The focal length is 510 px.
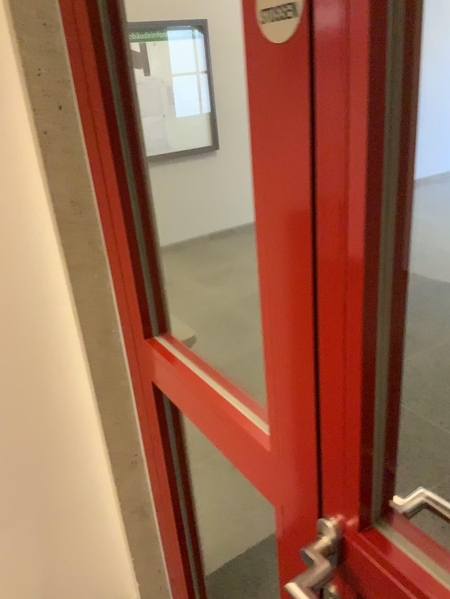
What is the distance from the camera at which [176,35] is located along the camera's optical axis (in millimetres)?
1116

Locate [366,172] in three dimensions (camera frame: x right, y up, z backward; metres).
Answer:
(0.11, 0.10, -0.41)

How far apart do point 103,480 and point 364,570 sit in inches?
39.3

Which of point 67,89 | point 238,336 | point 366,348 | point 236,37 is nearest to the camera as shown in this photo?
point 366,348

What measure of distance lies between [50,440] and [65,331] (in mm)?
289

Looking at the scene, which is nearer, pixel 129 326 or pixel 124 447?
pixel 129 326

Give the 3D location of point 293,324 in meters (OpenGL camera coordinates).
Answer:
(0.07, -0.02, -0.51)

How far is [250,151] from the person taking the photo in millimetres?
488

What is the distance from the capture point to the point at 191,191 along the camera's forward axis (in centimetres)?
127

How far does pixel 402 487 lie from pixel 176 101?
5.94ft

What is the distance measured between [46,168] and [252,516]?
1.34 metres

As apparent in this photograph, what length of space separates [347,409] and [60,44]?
784 millimetres

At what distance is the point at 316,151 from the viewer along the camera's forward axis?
0.40 m

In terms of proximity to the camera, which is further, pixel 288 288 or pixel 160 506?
pixel 160 506

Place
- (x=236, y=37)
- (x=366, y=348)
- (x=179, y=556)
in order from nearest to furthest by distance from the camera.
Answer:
(x=366, y=348) < (x=236, y=37) < (x=179, y=556)

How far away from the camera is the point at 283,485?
0.66 meters

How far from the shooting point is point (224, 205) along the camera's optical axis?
1.33m

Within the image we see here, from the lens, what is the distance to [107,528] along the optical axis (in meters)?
1.45

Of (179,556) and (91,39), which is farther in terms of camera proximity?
(179,556)

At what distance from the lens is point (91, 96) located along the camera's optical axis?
0.82 metres

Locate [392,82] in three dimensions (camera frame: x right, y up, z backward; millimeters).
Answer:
(127, 164, -381)

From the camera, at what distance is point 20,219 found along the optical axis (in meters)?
1.07

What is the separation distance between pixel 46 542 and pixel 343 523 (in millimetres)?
1088
